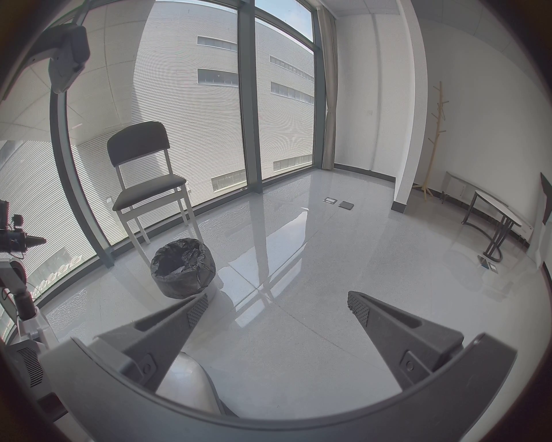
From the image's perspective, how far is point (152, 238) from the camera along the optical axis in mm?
947

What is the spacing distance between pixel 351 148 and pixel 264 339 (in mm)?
2806

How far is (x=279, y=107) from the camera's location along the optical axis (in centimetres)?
154.9

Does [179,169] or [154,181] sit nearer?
[154,181]

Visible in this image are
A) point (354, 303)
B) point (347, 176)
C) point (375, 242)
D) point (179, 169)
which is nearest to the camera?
point (354, 303)

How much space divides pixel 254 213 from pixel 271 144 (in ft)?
3.21

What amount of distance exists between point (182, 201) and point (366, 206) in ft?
5.54

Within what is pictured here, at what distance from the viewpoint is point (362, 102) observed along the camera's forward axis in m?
1.75

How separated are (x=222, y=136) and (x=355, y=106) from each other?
2.17 meters

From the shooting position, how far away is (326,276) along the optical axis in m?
0.69

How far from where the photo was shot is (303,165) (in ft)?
7.65

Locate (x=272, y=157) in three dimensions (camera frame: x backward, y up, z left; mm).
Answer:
(-1761, 789, 35)

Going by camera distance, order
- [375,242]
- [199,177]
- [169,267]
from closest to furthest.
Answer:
[169,267]
[375,242]
[199,177]

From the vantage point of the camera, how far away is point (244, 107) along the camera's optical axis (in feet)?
3.84

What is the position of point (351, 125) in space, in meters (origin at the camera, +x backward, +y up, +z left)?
(-2.054, 1.597, -1.261)

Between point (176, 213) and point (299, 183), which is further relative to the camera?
point (299, 183)

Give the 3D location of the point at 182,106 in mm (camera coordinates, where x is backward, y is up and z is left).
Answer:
(-851, 883, 721)

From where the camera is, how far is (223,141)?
1.24 metres

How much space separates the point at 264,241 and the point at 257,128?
1.06m

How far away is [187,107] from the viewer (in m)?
0.88

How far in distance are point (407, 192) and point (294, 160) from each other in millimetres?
1534

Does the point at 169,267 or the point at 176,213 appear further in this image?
the point at 176,213

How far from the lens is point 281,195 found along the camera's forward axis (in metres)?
1.54
